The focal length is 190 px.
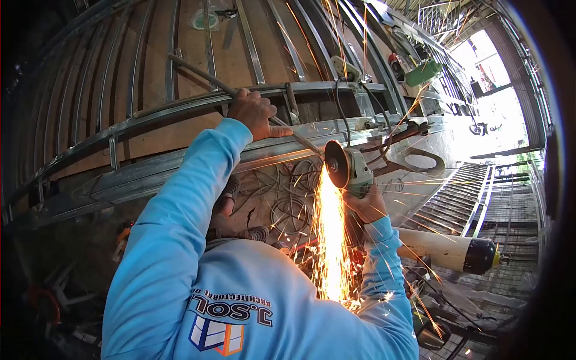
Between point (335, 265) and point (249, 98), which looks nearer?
point (249, 98)

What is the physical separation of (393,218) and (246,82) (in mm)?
1733

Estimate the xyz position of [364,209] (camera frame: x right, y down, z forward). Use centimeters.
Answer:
(19.0, 7.9, 36.6)

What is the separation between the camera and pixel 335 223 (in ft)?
1.596

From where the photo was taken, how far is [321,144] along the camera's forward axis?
1.439 feet

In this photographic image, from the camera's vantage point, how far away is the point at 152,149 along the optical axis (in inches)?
17.22

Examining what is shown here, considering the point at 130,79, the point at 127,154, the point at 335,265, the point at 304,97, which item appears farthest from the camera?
the point at 304,97

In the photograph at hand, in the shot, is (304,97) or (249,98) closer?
(249,98)

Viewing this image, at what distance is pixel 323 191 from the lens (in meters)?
0.455

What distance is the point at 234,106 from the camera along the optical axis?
36.7 cm

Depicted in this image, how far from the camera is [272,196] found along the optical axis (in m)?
1.254

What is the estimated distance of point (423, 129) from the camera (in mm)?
437

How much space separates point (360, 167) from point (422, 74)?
2.616 feet

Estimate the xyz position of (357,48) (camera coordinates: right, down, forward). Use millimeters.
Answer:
(365, -570, 645)

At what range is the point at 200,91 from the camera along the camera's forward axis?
470 mm

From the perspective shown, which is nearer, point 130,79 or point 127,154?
point 130,79

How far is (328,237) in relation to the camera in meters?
0.507

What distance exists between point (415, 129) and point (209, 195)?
60.6 centimetres

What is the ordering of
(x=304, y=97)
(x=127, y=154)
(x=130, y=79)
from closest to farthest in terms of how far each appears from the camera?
(x=130, y=79) < (x=127, y=154) < (x=304, y=97)

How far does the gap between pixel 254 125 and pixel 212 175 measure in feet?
0.437

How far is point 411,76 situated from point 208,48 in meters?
0.973

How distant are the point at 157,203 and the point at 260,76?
0.386 m

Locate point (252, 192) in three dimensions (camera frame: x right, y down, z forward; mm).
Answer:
(-162, 131, 1214)
